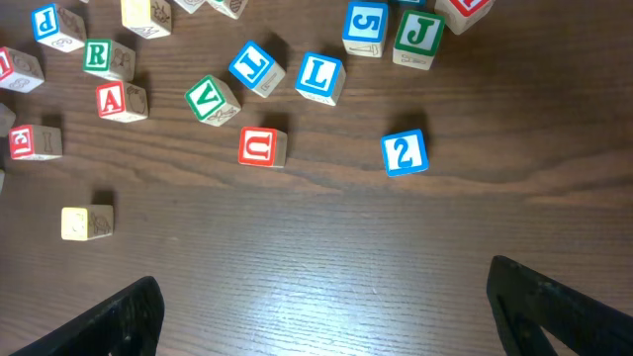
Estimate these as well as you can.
the blue-bordered cube @ <403, 144> left-right relation to gripper	Right
finger alignment to the block @ <253, 67>	4.9 centimetres left; 4.4 centimetres up
the blue-bordered cube @ <403, 144> forward distance from tips along the tool axis	14.9 centimetres
